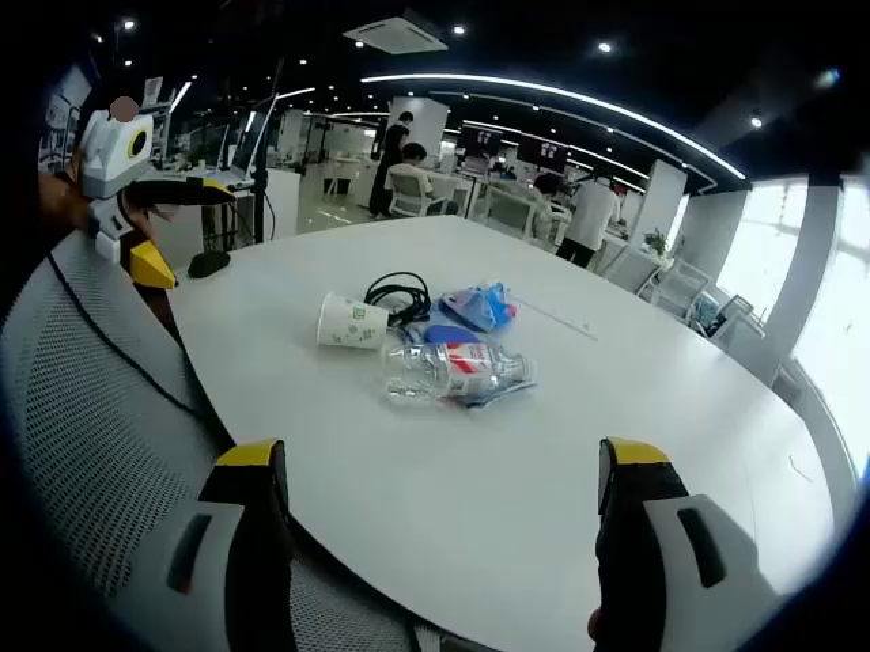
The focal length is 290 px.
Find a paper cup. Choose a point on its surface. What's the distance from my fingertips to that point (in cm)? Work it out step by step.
Where the fingertips would meet: pixel (464, 437), depth: about 12.8 cm
Paper cup: pixel (352, 323), depth: about 33.3 cm
Ahead = object depth - fingertip depth = 33.3 - 12.8 = 20.5 cm
Right of the fingertips: about -11.6 cm
Down from the fingertips: about -5.1 cm
Straight-line distance = sqrt(ahead^2 + right^2 + down^2) = sqrt(20.5^2 + (-11.6)^2 + (-5.1)^2) = 24.1 cm
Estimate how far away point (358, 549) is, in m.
0.161
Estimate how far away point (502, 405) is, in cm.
33.6
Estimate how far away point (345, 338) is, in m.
0.336
